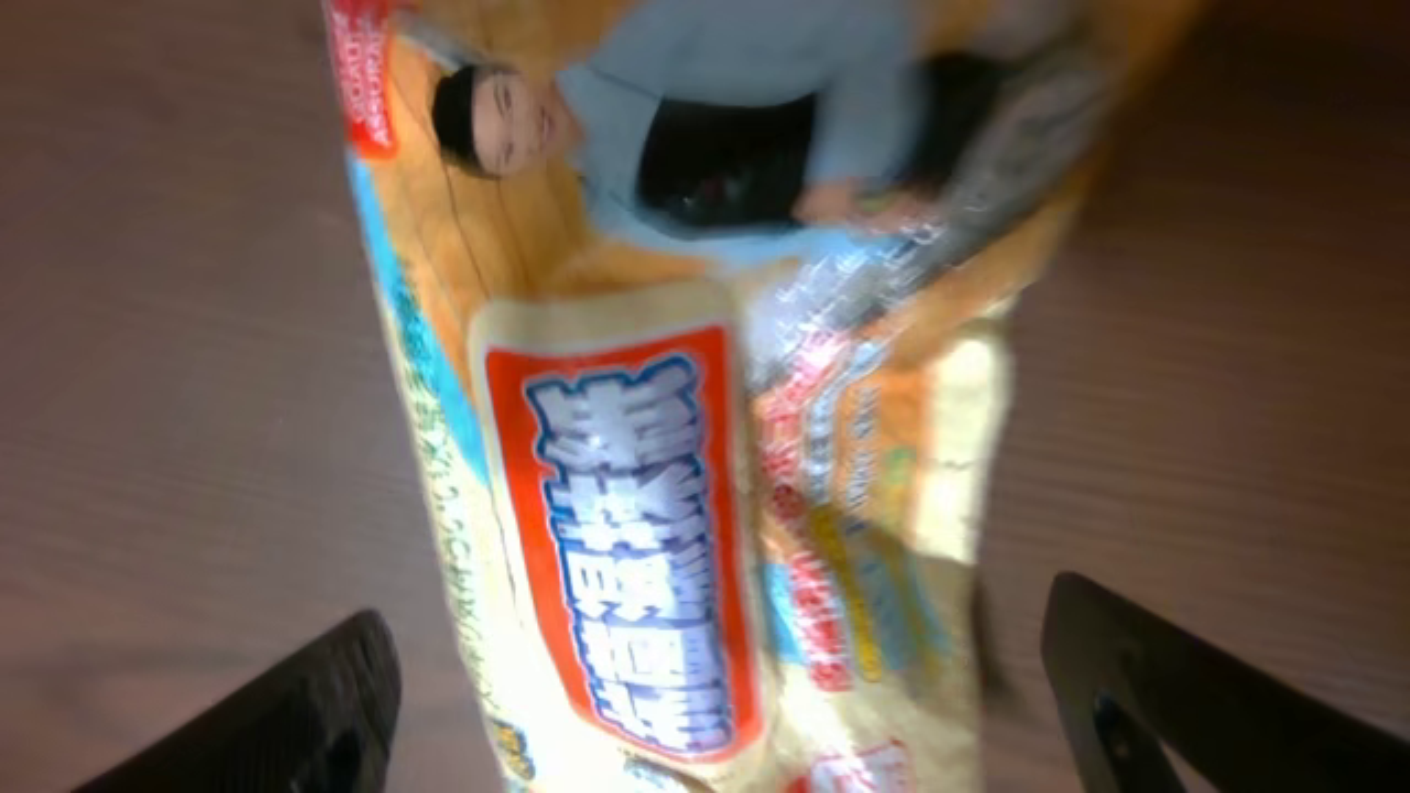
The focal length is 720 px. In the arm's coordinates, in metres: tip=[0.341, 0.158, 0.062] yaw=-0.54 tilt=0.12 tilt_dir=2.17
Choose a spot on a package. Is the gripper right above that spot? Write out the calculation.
Package: pixel (701, 428)
Where the gripper would land: (718, 526)
Offset right in the picture ≈ -0.003 m
Offset up in the picture ≈ 0.019 m
Picture right, in the arm's axes = (cos(yaw), sin(yaw)) = (cos(-0.54), sin(-0.54)) = (0.858, -0.514)
Picture up, in the arm's axes = (-sin(yaw), cos(yaw)) = (0.514, 0.858)
Move = offset right · picture right + offset up · picture up = -0.003 · (0.858, -0.514) + 0.019 · (0.514, 0.858) = (0.007, 0.018) m
Goal = tip + move = (0.341, 0.158) + (0.007, 0.018) = (0.348, 0.176) m
Length of the move = √(0.007² + 0.018²) = 0.019 m
Lined up (within 0.02 m)? 0.019 < 0.02, so yes
